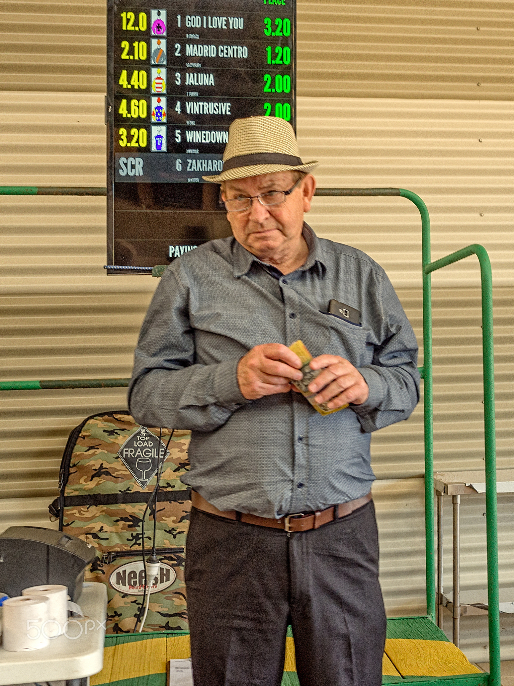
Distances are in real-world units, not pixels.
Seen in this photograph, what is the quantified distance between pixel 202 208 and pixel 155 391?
1.11 meters

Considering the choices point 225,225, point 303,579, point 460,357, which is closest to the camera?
point 303,579

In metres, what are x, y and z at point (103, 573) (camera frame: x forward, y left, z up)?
(2.50, 0.59, -0.88)

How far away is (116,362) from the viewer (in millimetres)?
2855

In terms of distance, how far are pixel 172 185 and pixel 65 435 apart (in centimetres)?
119

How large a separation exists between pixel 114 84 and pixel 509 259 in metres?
1.93

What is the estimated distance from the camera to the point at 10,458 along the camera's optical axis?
9.17 feet

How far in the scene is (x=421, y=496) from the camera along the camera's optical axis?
3.00 m

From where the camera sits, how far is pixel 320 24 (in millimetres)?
2967

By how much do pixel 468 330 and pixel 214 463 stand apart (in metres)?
1.98

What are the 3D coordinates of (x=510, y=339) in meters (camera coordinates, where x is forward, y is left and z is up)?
(3.08, -1.19, 0.02)

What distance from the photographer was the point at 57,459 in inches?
111

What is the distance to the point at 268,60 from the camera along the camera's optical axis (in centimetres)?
243

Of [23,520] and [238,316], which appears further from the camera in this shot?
[23,520]

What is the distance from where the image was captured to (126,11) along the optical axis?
93.4 inches

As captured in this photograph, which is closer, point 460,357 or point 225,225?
point 225,225

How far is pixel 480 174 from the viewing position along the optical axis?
3078 millimetres

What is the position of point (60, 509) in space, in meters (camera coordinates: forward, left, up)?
(2.53, 0.76, -0.64)

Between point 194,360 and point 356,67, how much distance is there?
2021 millimetres

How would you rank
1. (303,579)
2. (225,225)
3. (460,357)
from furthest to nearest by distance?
(460,357) > (225,225) > (303,579)

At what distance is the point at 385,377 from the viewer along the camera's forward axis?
1522 millimetres

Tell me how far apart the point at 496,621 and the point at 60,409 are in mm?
1871
